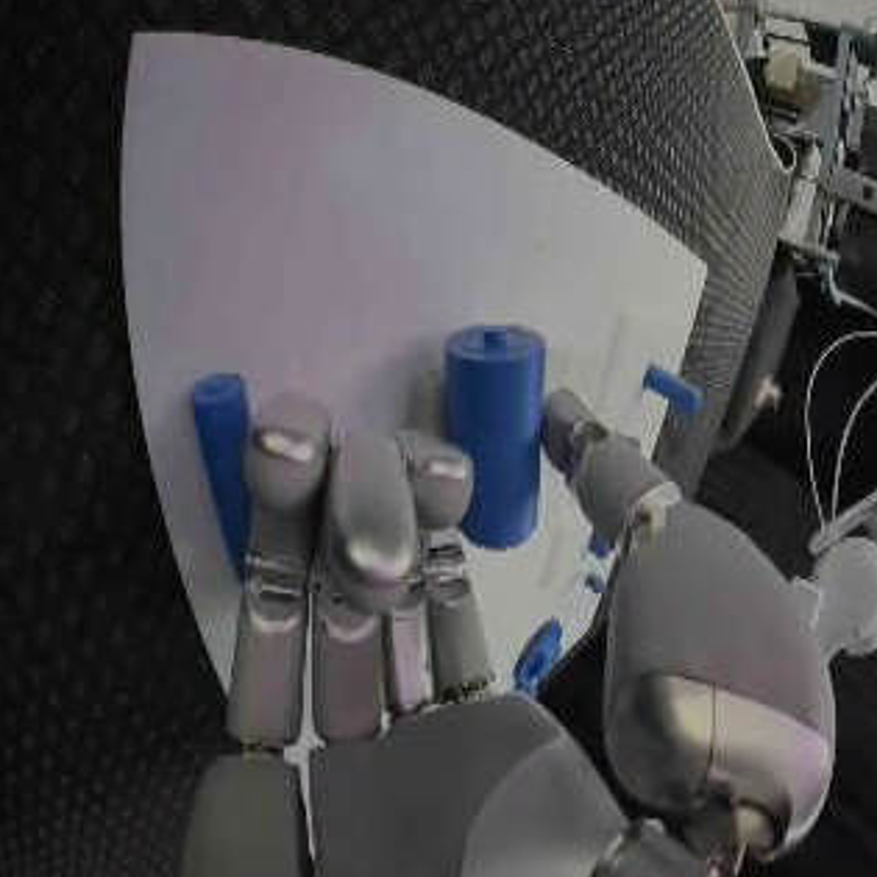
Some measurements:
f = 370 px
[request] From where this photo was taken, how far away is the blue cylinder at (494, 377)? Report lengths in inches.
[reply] Somewhere near 4.6 in.
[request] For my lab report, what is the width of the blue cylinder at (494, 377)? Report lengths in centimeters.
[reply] Around 3.1 cm, I'd say.
